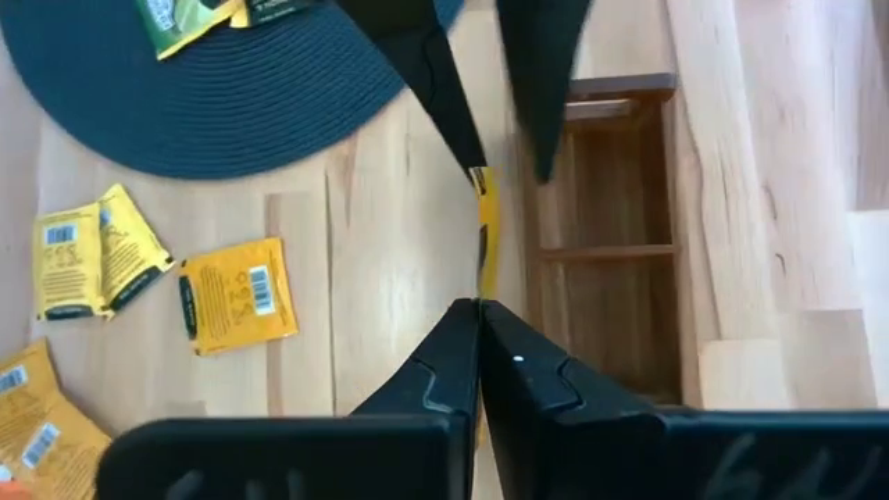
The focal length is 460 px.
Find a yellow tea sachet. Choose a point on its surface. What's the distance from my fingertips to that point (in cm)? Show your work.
Where the fingertips would meet: at (484, 325), depth ≈ 10.9 cm
Yellow tea sachet: at (232, 279), depth ≈ 29.7 cm
Ahead = object depth - fingertip depth = 29.7 - 10.9 = 18.8 cm
Right of the fingertips ≈ -14.7 cm
Down from the fingertips ≈ 0.2 cm
Total distance = √(ahead² + right² + down²) = √(18.8² + (-14.7)² + 0.2²) = 23.9 cm
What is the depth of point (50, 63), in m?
0.334
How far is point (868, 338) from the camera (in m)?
0.246
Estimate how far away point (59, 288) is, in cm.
30.5
